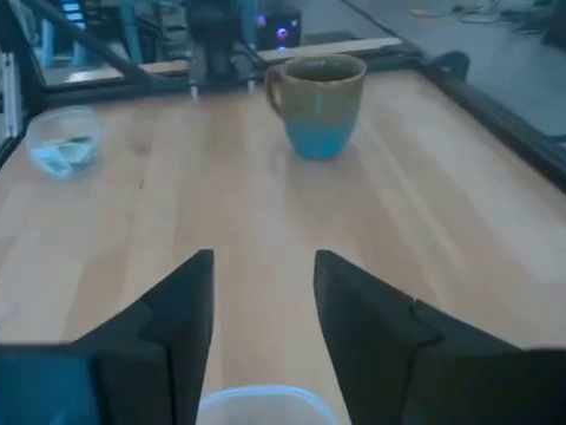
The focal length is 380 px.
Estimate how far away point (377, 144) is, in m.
0.524
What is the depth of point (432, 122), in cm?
55.6
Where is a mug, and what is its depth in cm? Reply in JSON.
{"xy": [314, 84], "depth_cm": 43.5}
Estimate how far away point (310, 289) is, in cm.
35.0
